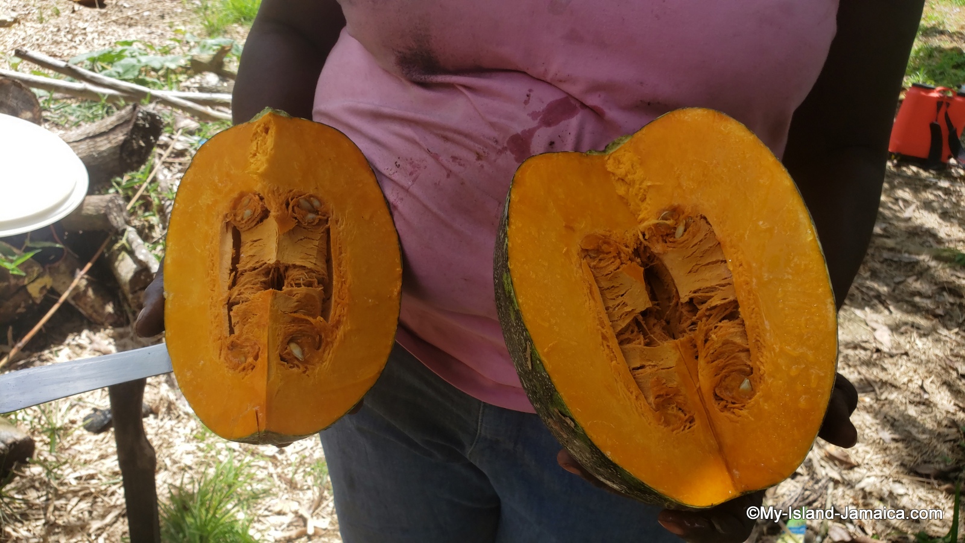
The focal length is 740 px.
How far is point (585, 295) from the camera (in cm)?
49.5
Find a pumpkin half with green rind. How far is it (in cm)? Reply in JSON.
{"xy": [670, 308], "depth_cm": 52.3}
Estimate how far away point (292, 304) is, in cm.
56.0
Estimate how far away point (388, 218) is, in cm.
55.4
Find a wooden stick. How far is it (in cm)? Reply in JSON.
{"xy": [120, 86], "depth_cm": 150.6}
